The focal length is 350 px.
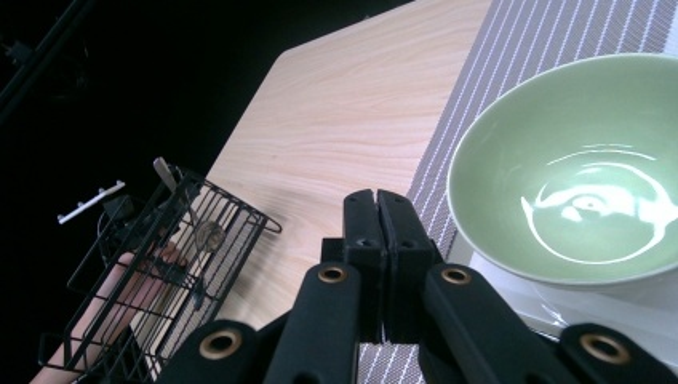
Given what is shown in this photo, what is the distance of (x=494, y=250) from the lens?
179mm

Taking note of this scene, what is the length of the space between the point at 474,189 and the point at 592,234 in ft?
0.222

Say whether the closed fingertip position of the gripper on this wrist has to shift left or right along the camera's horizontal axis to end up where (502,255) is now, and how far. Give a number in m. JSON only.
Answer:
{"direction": "right", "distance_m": 0.076}

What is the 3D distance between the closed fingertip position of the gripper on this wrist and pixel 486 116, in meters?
0.135

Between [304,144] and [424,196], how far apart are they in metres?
0.233

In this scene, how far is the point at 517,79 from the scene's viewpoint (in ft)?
0.964

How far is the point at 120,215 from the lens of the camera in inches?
19.19

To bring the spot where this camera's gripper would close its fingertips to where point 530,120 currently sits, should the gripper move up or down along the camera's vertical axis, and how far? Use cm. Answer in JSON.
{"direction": "up", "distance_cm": 4.9}

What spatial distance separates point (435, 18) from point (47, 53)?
1.057 meters

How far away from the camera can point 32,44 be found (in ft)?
3.059

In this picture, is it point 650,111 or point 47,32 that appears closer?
point 650,111

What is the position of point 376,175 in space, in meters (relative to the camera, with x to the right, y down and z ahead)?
(0.039, -0.017, 0.354)

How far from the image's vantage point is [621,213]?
0.619 feet

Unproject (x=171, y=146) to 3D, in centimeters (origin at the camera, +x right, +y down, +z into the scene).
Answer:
(-56.6, -15.4, 117.8)

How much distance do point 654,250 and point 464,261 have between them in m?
0.098

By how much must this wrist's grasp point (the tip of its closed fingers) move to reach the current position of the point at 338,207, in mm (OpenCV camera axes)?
(-9, 10, 259)

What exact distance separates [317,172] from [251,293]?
0.163m

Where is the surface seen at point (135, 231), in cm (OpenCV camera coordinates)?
(-25.8, 5.0, 43.8)

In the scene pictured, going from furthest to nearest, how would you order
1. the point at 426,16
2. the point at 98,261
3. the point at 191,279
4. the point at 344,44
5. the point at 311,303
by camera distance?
the point at 98,261 → the point at 344,44 → the point at 191,279 → the point at 426,16 → the point at 311,303

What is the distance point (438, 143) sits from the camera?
318mm

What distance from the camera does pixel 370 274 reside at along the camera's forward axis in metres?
0.079

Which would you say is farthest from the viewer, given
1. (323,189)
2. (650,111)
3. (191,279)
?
(191,279)

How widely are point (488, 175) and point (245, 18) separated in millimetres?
1289

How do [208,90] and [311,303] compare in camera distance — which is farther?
[208,90]

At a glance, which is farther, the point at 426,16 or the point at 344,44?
the point at 344,44

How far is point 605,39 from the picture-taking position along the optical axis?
0.258m

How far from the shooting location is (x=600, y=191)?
20.0 cm
